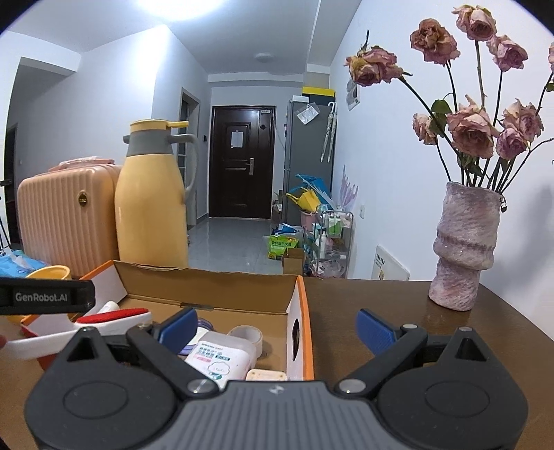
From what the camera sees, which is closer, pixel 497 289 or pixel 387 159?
pixel 497 289

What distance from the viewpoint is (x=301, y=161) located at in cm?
277.2

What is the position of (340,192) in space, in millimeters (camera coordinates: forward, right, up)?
(2405, 601, 556)

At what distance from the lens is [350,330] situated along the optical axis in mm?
364

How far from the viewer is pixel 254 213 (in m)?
4.538

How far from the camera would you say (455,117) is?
0.745 ft

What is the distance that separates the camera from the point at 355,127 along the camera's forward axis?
1.879 metres

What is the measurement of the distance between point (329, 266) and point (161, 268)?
177.5 centimetres

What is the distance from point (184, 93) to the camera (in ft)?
9.521

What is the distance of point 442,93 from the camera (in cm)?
67.9

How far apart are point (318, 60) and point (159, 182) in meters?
3.464

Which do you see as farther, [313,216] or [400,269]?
[313,216]

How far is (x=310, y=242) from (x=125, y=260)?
81.07 inches

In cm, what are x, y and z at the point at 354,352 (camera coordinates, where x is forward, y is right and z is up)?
(31.4, 10.1, -13.6)

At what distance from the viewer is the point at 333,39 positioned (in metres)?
2.112

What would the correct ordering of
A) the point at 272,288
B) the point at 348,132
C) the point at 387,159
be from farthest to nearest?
1. the point at 348,132
2. the point at 387,159
3. the point at 272,288

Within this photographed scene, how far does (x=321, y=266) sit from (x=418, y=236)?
113.3 cm

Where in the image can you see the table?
(381, 311)
